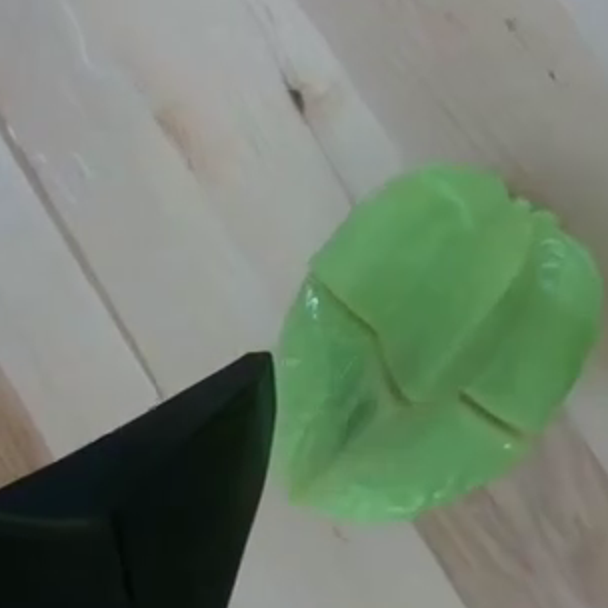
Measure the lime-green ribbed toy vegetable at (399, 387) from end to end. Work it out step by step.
Physical size: about 6.8 cm
Opposite edges: (318, 507), (525, 202)
Size in pixels = sqrt((525 - 318)^2 + (507 - 202)^2) = 369 px
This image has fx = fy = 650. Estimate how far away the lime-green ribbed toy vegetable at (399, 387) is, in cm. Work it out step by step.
Distance = focal length * physical size / size in pixels = 650 * 6.8 / 369 = 12.0 cm
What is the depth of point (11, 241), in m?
0.181
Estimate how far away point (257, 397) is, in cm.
9.4
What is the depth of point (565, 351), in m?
0.115
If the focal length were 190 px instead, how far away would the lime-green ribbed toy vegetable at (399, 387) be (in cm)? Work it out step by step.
Distance = focal length * physical size / size in pixels = 190 * 6.8 / 369 = 3.5 cm
